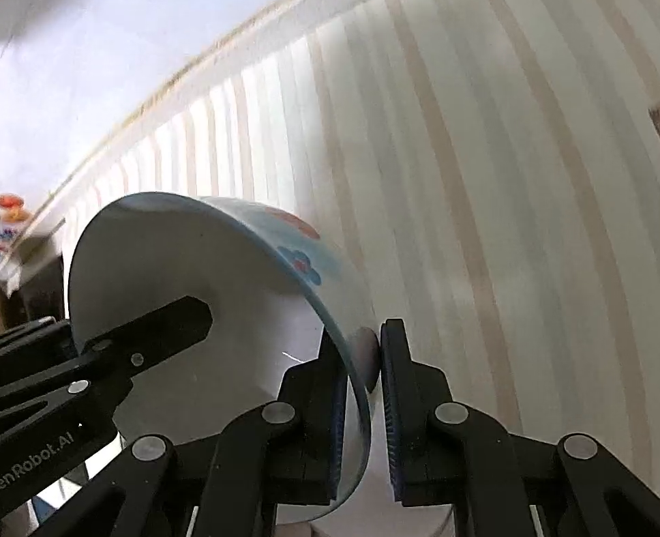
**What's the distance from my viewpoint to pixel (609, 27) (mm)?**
197 mm

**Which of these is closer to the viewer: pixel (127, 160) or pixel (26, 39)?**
Pixel (26, 39)

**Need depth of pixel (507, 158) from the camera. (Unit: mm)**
240 mm

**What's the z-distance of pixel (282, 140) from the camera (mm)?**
342 mm

